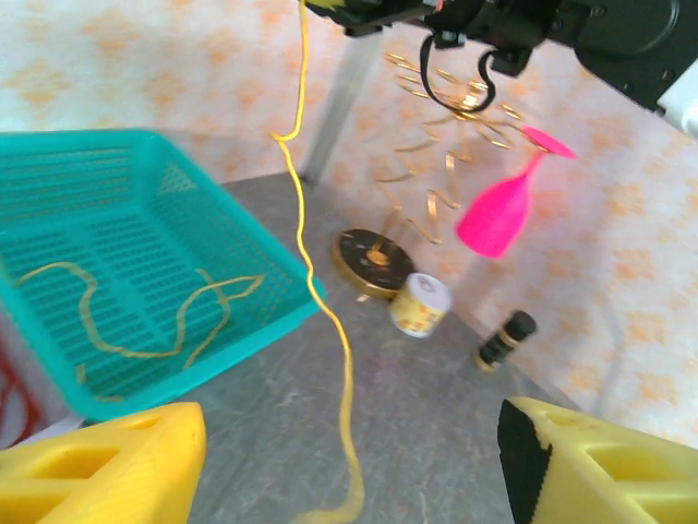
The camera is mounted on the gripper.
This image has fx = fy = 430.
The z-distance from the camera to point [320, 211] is 80 centimetres.
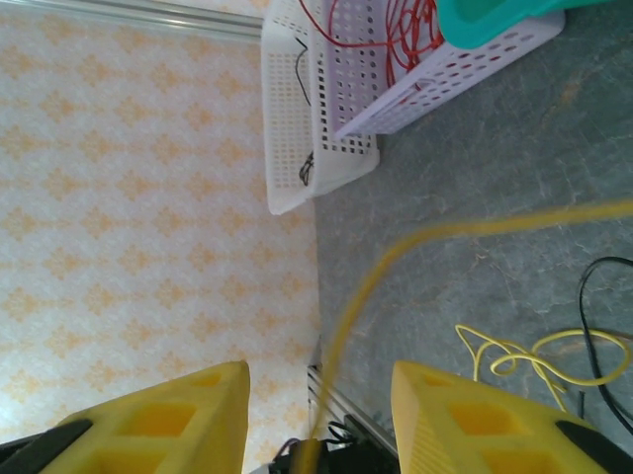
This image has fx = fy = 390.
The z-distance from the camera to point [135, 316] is 73 centimetres.
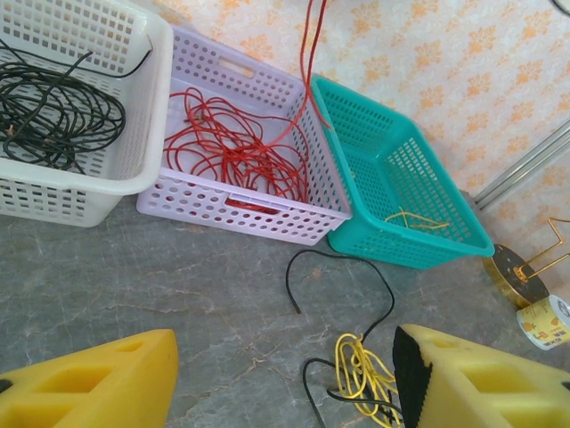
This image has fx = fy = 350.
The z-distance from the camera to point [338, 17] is 57 centimetres.
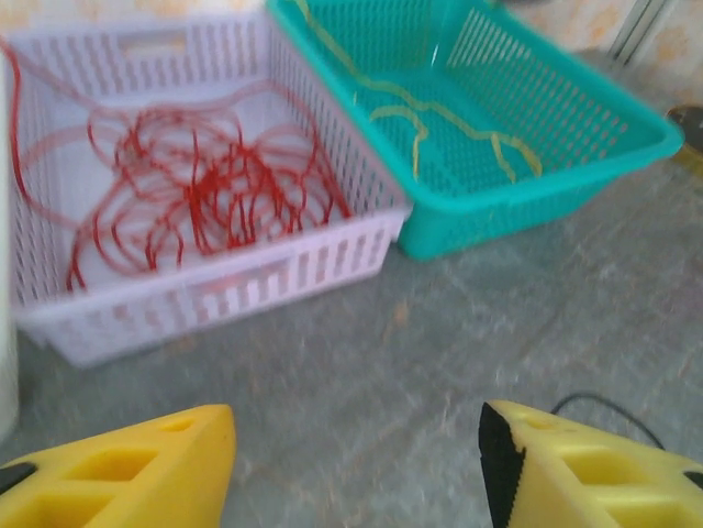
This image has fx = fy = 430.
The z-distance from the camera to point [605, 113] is 40 centimetres.
